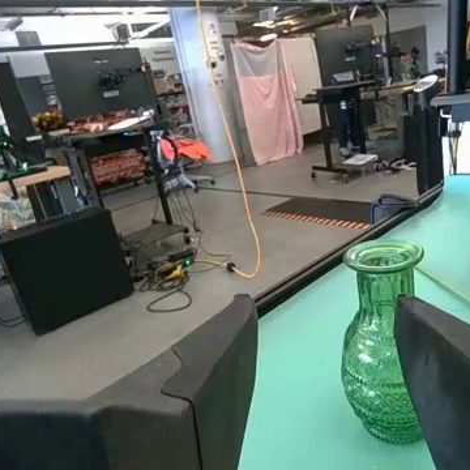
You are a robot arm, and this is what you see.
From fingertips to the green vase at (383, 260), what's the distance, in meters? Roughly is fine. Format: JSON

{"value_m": 0.16}

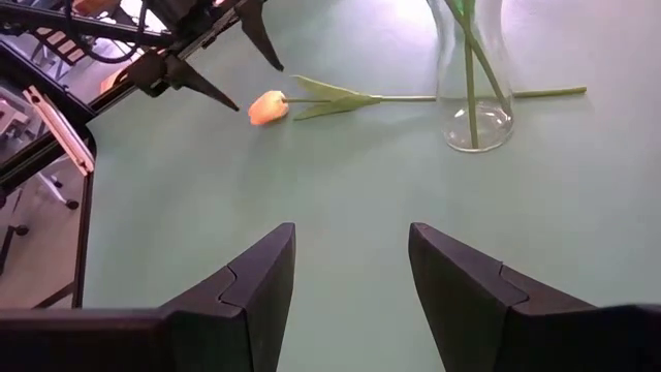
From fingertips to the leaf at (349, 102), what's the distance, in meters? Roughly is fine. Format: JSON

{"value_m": 0.27}

